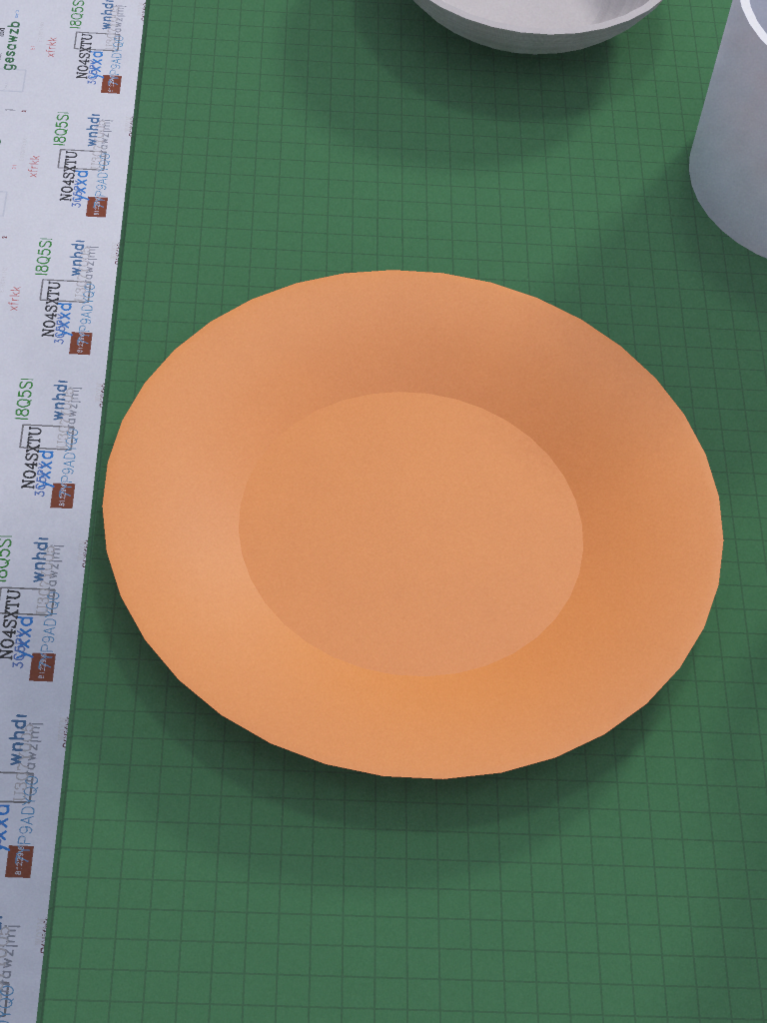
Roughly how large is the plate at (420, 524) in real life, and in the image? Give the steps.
Physical size: about 18.6 cm
Endpoints: (102, 505), (722, 543)
Size in pixels = sqrt((722 - 102)^2 + (543 - 505)^2) = 621 px
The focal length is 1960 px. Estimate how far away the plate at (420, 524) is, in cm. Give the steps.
Distance = focal length * physical size / size in pixels = 1960 * 18.6 / 621 = 58.7 cm
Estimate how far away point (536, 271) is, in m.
0.670
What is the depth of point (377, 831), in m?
0.544
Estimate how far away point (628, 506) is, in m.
0.603
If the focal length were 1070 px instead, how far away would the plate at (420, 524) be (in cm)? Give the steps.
Distance = focal length * physical size / size in pixels = 1070 * 18.6 / 621 = 32.0 cm
